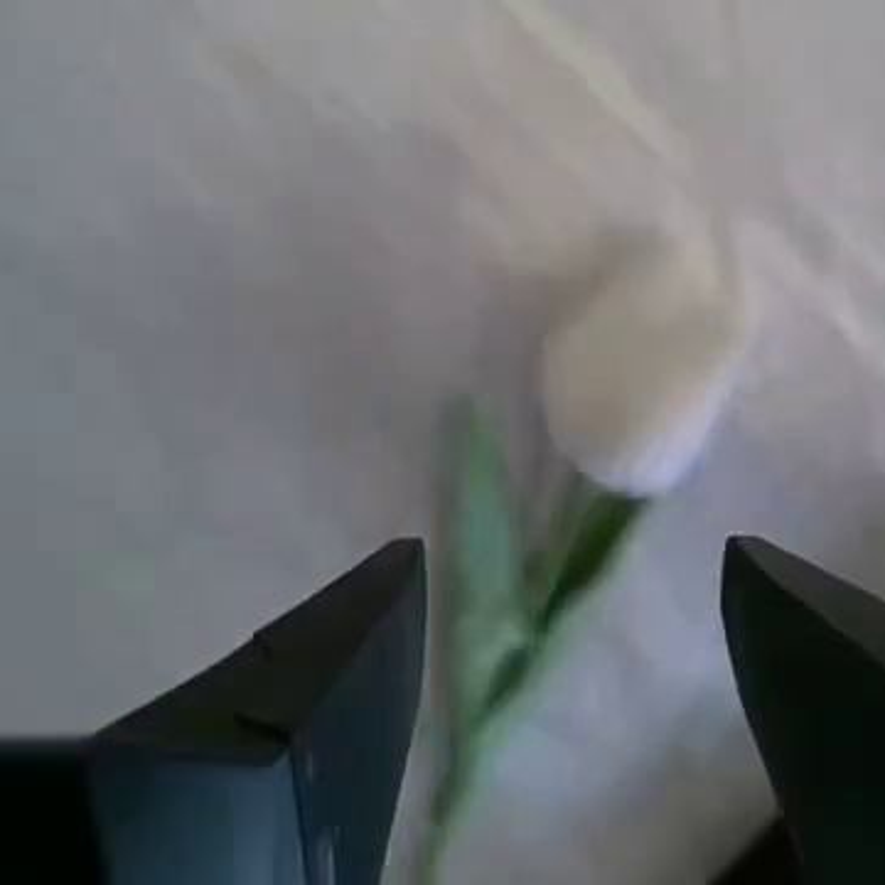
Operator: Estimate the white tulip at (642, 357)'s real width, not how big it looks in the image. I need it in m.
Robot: Approx. 0.040 meters
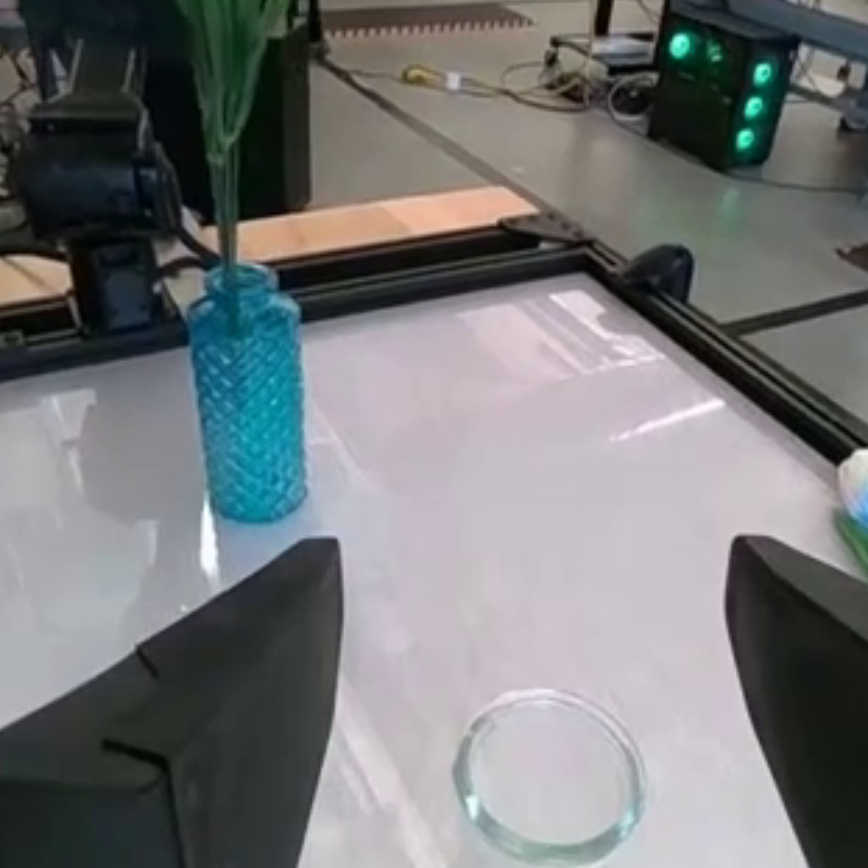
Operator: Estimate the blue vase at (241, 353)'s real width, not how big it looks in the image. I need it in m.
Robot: Approx. 0.053 meters
